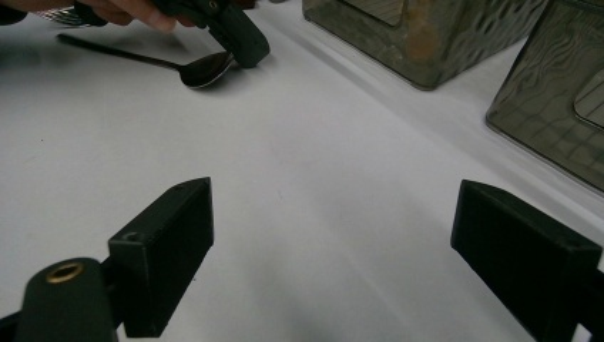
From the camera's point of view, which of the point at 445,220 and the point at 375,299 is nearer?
the point at 375,299

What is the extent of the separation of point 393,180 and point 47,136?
21.7 centimetres

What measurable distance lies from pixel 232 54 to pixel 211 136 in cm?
7.1

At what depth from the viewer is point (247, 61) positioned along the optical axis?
22.9 cm

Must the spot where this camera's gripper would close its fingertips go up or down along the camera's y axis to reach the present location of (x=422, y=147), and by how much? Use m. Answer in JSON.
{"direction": "up", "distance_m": 0.020}

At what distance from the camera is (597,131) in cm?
14.9

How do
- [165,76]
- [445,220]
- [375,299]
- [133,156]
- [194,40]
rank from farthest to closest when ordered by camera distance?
[194,40] > [165,76] > [133,156] > [445,220] > [375,299]

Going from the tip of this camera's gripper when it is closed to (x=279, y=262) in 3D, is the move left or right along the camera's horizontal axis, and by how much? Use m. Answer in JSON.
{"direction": "left", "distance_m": 0.019}

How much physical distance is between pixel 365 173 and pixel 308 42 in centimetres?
14.5

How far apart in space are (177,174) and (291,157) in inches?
2.57

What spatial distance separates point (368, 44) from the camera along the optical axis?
23.6cm

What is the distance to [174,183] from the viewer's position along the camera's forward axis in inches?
6.72

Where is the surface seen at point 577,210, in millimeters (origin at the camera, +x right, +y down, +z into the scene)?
(139, 20, 155)

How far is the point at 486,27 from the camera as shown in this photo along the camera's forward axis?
20.4cm

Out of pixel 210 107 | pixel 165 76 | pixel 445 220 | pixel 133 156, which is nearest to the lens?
pixel 445 220

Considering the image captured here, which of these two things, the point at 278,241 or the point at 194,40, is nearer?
the point at 278,241

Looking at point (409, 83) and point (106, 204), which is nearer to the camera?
point (106, 204)

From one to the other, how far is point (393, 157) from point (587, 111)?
0.303 ft

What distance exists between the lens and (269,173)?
6.83 inches

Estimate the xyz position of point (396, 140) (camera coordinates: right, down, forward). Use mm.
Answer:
(57, -19, 187)

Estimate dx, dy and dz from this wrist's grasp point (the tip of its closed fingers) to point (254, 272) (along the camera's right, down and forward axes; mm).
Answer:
(-30, 39, 26)

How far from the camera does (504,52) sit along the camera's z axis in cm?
24.6

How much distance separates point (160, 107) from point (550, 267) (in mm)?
220

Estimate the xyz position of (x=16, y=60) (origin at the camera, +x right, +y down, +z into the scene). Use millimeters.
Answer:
(-236, -91, 255)

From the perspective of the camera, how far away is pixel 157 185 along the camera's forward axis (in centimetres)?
17.0

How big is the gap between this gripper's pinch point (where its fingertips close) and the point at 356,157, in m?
0.072

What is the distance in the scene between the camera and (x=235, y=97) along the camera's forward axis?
0.217m
